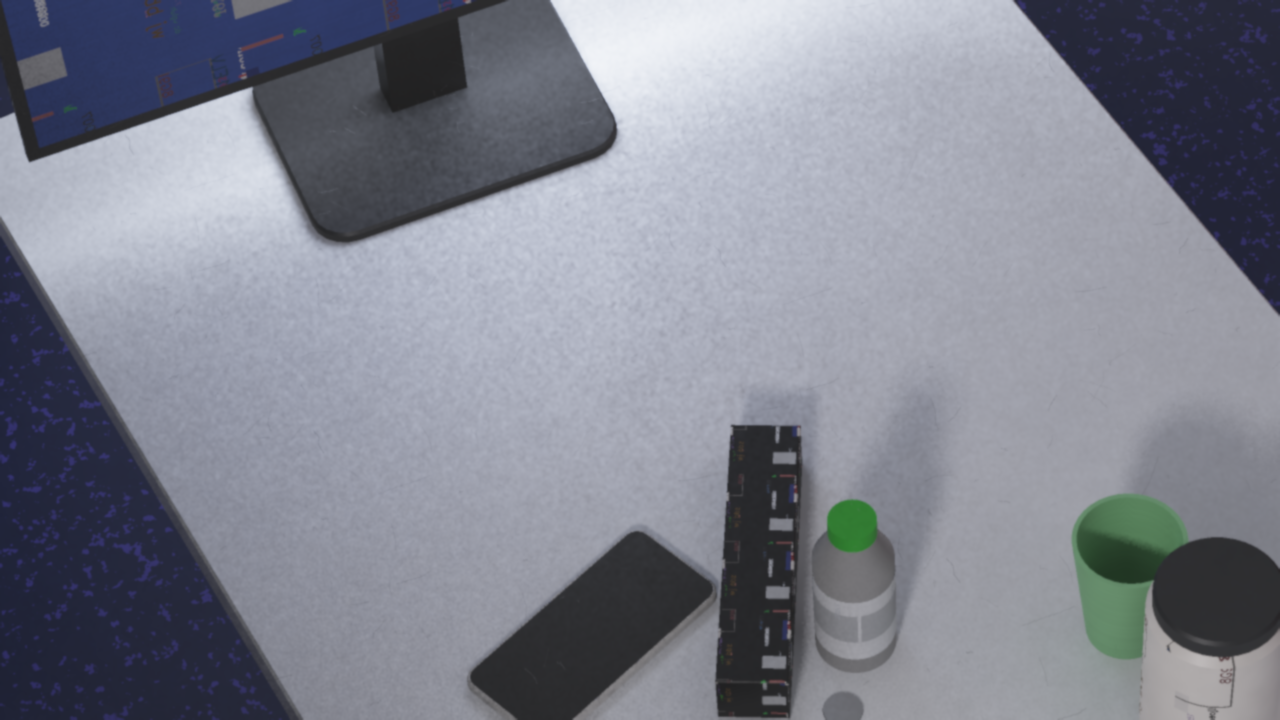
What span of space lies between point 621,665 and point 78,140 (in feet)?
1.703

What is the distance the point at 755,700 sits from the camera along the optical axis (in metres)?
2.577

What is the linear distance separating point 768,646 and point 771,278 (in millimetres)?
323

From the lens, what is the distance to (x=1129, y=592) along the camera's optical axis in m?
2.530

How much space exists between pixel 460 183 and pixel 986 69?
371 millimetres

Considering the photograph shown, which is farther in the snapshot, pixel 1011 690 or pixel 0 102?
pixel 0 102

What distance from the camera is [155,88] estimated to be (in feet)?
9.120

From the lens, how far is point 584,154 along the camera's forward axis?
2871mm

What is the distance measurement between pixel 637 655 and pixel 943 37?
1.817ft

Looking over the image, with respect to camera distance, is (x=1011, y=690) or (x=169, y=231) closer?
(x=1011, y=690)

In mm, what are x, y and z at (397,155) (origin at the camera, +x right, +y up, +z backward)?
(-165, 139, -2878)

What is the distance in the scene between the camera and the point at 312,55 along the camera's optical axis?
2815mm

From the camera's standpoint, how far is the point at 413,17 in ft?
9.270

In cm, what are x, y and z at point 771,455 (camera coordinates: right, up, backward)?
(8.3, -6.0, -266.6)

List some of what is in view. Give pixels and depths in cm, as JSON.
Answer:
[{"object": "box", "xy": [759, 572], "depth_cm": 261.1}, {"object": "jar", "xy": [1212, 635], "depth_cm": 244.4}]

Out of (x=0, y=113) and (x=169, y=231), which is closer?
(x=169, y=231)

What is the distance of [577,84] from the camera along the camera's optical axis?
2.909 m

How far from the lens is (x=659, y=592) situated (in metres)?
2.644
